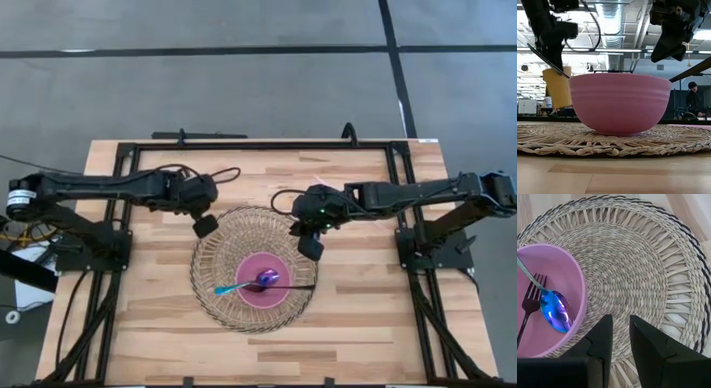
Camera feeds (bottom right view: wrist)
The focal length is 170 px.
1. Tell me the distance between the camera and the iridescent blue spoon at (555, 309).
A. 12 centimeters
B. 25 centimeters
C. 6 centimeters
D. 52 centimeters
B. 25 centimeters
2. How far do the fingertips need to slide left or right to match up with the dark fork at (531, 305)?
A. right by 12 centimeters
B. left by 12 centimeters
B. left by 12 centimeters
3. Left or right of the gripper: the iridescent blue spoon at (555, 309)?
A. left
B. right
A. left
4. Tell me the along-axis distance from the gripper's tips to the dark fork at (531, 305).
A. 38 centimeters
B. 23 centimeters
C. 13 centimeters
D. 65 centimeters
C. 13 centimeters
